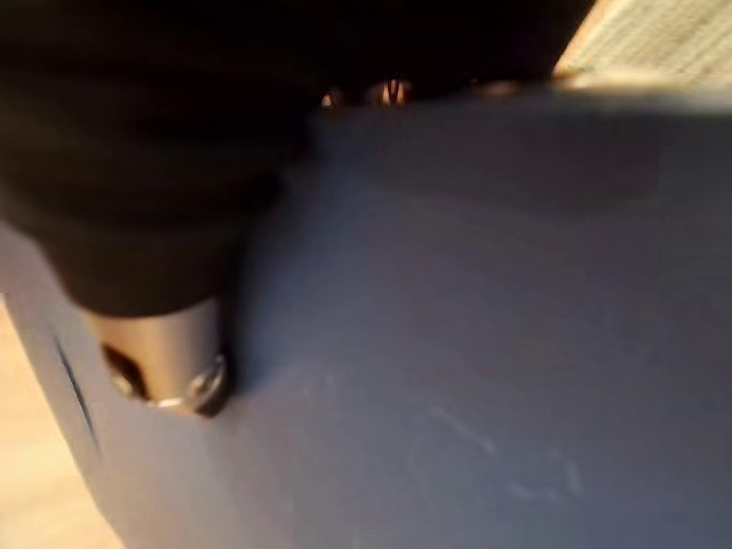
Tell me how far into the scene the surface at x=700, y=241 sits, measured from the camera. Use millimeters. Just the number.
39
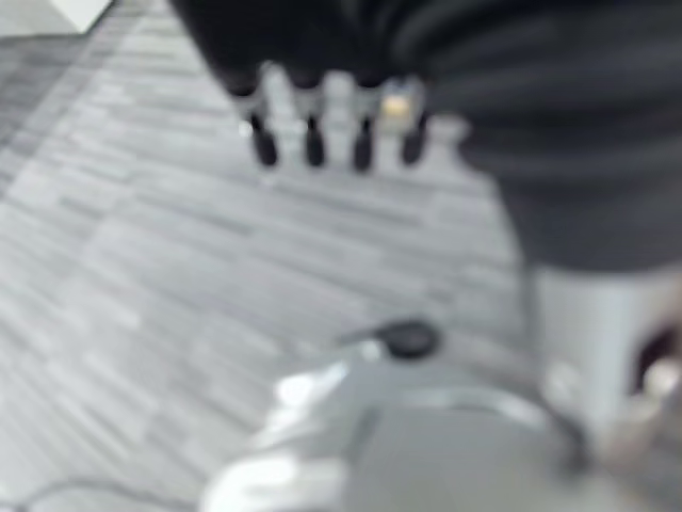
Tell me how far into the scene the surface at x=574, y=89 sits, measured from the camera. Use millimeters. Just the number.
86
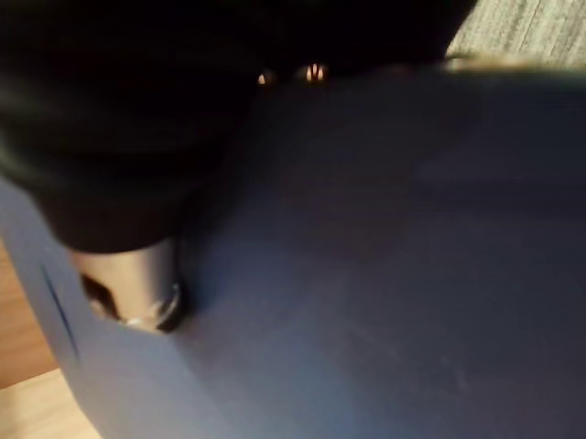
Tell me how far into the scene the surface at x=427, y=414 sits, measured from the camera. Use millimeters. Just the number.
63
